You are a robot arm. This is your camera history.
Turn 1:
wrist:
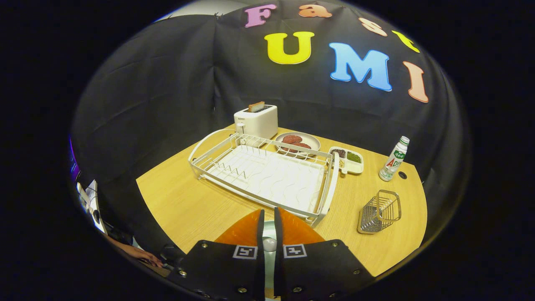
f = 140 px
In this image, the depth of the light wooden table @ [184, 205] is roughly 305 millimeters.
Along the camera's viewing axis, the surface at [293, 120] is 793 millimeters out.
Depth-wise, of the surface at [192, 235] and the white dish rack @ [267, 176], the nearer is the surface at [192, 235].
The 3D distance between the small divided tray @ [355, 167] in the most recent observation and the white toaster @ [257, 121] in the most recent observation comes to 421 millimeters.
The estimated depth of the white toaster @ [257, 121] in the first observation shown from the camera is 503 millimeters.
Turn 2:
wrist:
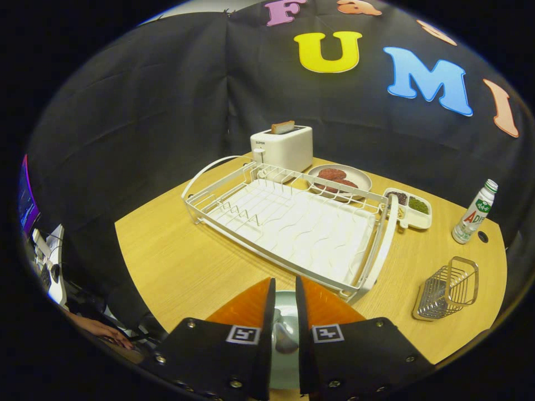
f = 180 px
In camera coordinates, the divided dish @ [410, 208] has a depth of 373 millimeters.
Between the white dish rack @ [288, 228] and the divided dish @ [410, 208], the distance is 333 millimeters.
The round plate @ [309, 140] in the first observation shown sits 626 millimeters from the camera.
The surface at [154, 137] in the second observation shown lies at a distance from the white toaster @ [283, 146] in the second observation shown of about 617 millimeters.
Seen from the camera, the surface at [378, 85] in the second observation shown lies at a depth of 448 millimeters.
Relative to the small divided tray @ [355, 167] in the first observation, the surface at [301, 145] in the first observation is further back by 125 millimeters.
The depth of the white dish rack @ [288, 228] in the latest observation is 369 millimeters.
